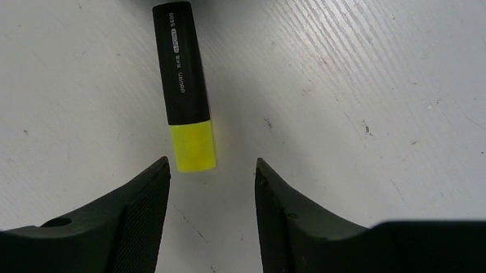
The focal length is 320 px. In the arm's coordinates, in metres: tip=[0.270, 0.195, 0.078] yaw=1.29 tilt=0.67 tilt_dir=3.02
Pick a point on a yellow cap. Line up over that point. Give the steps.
Yellow cap: pixel (193, 140)
Spot straight below the gripper: (228, 130)
Error right in the picture: about -0.021 m
Error up in the picture: about -0.004 m
Picture right, in the arm's axes = (cos(yaw), sin(yaw)) = (cos(1.29), sin(1.29)) = (0.277, 0.961)
Picture up, in the arm's axes = (-sin(yaw), cos(yaw)) = (-0.961, 0.277)
Move = error right * picture right + error up * picture up = -0.021 * (0.277, 0.961) + (-0.004) * (-0.961, 0.277) = (-0.002, -0.021) m
Goal = tip + move = (0.270, 0.195) + (-0.002, -0.021) = (0.268, 0.174) m
Length of the move = sqrt((-0.002)^2 + (-0.021)^2) = 0.021 m
Lined up to begin with (within 0.02 m)? 0.021 >= 0.02, so no
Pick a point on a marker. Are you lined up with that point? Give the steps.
Marker: pixel (176, 38)
Spot straight below the gripper: (228, 130)
Error right in the picture: about -0.031 m
Error up in the picture: about 0.059 m
Picture right, in the arm's axes = (cos(yaw), sin(yaw)) = (cos(1.29), sin(1.29)) = (0.277, 0.961)
Picture up, in the arm's axes = (-sin(yaw), cos(yaw)) = (-0.961, 0.277)
Move = error right * picture right + error up * picture up = -0.031 * (0.277, 0.961) + 0.059 * (-0.961, 0.277) = (-0.065, -0.013) m
Goal = tip + move = (0.270, 0.195) + (-0.065, -0.013) = (0.205, 0.182) m
Length of the move = sqrt((-0.065)^2 + (-0.013)^2) = 0.066 m
Lined up (within 0.02 m)? 0.066 >= 0.02, so no
